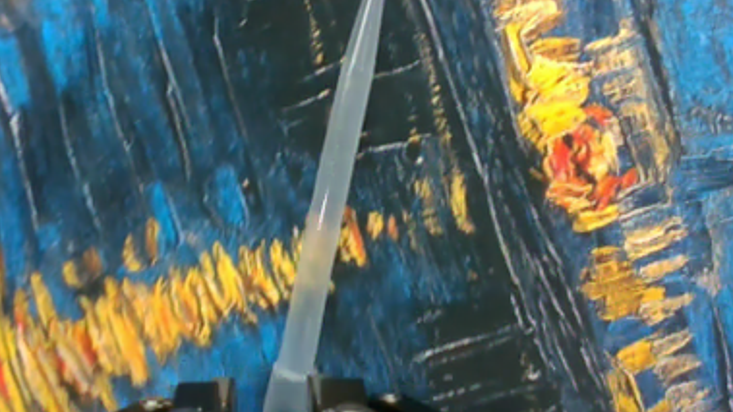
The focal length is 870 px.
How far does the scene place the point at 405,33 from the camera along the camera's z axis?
0.255m

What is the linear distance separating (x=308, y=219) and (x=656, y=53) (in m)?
0.111

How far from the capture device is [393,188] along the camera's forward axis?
0.266 meters

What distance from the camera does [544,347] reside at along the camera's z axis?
0.277 m

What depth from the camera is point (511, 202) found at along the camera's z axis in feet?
0.878

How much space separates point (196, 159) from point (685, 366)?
0.161 metres

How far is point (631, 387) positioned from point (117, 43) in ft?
0.615

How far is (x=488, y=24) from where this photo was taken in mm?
255

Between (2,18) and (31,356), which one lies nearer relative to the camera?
(2,18)

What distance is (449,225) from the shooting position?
0.882 ft

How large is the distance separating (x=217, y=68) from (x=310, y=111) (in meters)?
0.031

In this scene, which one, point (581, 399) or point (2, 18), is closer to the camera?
point (2, 18)

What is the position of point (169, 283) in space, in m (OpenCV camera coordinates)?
(-0.062, 0.024, 0.272)

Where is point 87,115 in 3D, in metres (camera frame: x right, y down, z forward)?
(-0.084, -0.027, 0.257)

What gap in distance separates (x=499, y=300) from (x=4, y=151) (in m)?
0.159

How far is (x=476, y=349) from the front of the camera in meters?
0.277

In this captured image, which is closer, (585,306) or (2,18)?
(2,18)

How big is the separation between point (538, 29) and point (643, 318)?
0.304ft

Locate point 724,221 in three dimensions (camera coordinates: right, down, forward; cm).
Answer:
(10.4, 0.4, 26.9)

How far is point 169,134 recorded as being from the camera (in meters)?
0.260

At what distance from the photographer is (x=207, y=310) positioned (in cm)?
27.4
